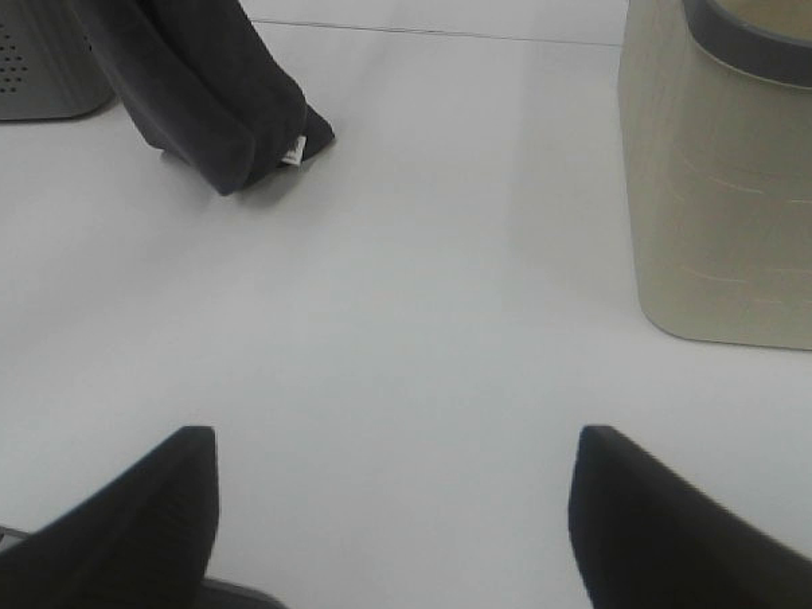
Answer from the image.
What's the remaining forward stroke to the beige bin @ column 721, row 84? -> The remaining forward travel before the fingers are even with the beige bin @ column 721, row 84 is 20 centimeters.
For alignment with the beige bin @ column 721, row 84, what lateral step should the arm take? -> To be in line with the beige bin @ column 721, row 84, the fingertips should slide 14 centimeters to the right.
